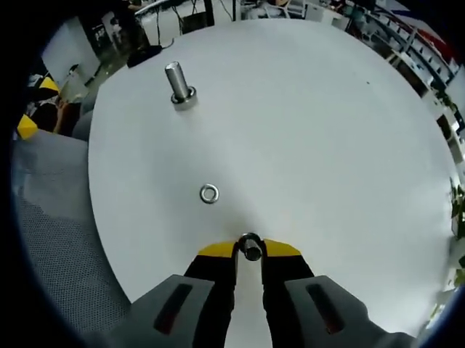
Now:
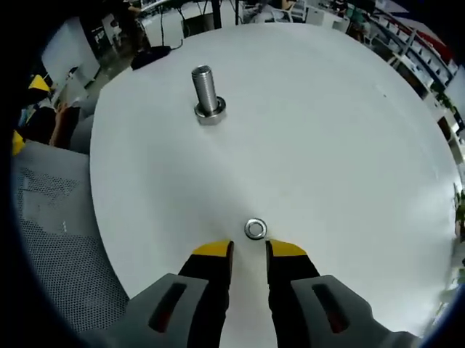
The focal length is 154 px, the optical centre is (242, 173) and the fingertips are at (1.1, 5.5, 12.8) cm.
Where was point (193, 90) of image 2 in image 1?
[168, 82]
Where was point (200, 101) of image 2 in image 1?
[174, 90]
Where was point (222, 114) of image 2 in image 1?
[193, 100]
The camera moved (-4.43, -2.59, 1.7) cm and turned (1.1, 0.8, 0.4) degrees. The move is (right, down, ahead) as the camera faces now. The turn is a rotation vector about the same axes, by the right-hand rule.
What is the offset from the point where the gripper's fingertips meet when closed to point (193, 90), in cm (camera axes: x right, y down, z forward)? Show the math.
Match in image 1: (168, 82)
Lens distortion: too large to triangulate
Depth ≈ 19.2 cm
Right of the camera ≈ -7.1 cm
Down from the camera ≈ -12.0 cm
From the fingertips = (right, down, depth) − fingertips = (-7.1, -12.0, 19.2) − (1.1, 5.5, 12.8) = (-8.2, -17.5, 6.4) cm
If I closed now, would that point be between the fingertips? no
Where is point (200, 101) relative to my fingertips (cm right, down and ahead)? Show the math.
Match in image 1: (174, 90)
Lens distortion: too large to triangulate
Depth ≈ 14.1 cm
Right of the camera ≈ -4.4 cm
Down from the camera ≈ -7.5 cm
From the fingertips = (right, down, depth) − fingertips = (-4.4, -7.5, 14.1) − (1.1, 5.5, 12.8) = (-5.5, -13.0, 1.3) cm
If I closed now, would that point be between the fingertips? no
